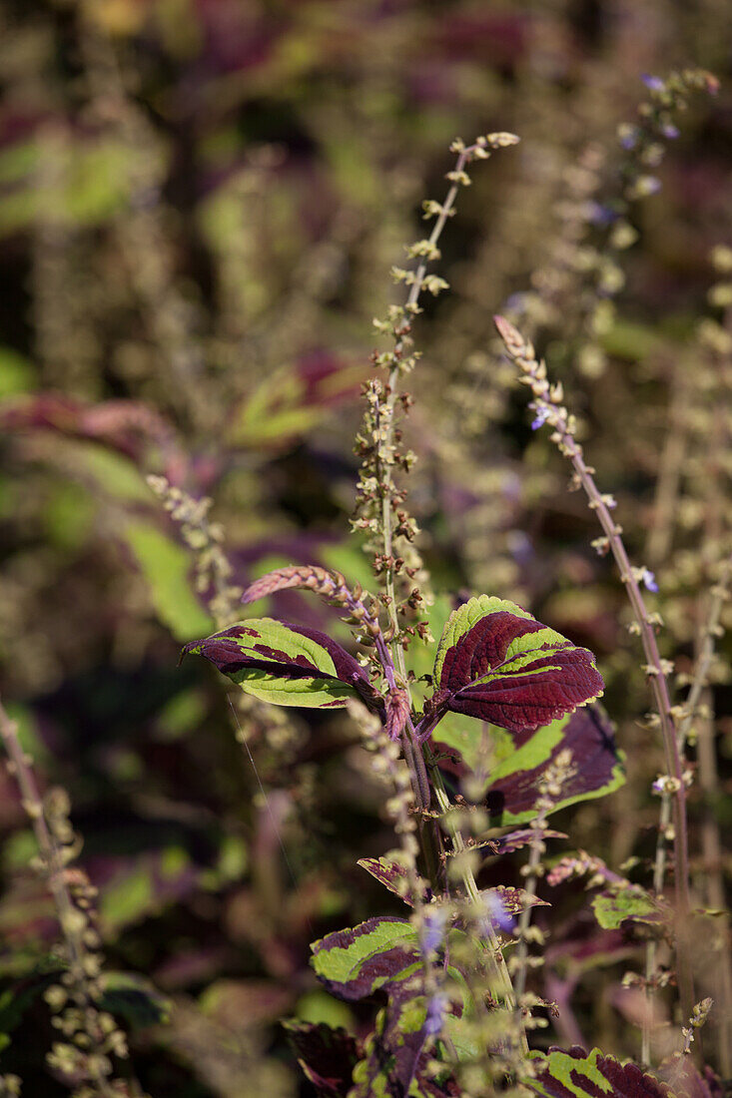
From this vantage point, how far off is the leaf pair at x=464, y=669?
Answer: 51.9 cm
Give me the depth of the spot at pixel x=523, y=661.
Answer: 51.3 cm
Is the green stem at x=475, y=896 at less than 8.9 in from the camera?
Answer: No
